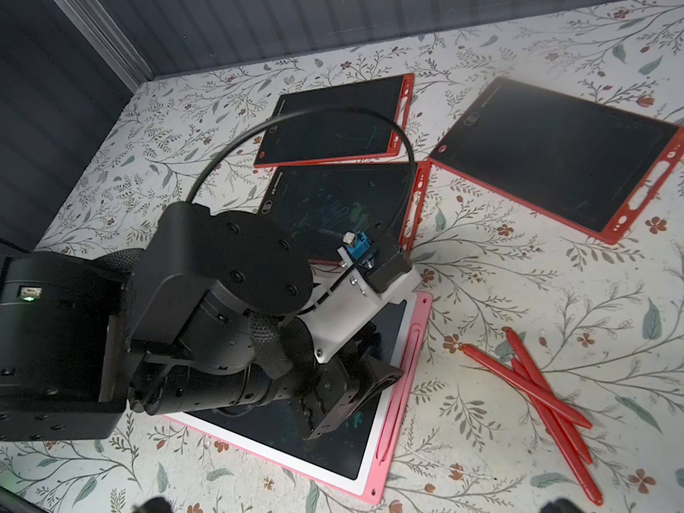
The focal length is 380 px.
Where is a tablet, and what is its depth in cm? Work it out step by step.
Position in the image: (582, 160)
Edges: (471, 105), (657, 189)
Apparent size = sqrt((657 - 471)^2 + (189 - 105)^2) = 204 px
Physical size: about 22.2 cm
Depth = focal length * physical size / apparent size = 380 * 22.2 / 204 = 41.4 cm
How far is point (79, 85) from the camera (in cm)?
73.5
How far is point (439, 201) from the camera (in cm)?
42.5
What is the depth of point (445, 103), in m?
0.487
